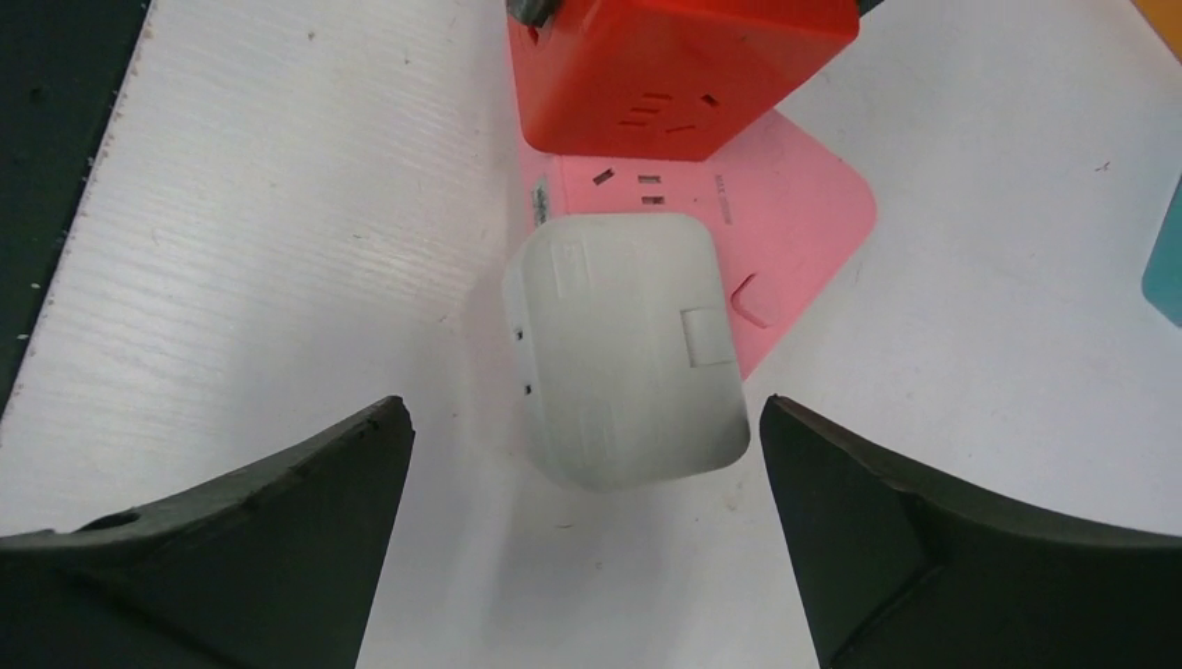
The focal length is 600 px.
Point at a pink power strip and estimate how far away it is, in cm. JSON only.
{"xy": [781, 201], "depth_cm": 18.2}
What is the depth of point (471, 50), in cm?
20.1
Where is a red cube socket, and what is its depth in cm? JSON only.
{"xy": [650, 75], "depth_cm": 12.7}
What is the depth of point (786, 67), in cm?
13.1
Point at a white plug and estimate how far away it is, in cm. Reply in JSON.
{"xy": [613, 282], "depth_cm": 13.8}
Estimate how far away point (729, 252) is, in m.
0.17
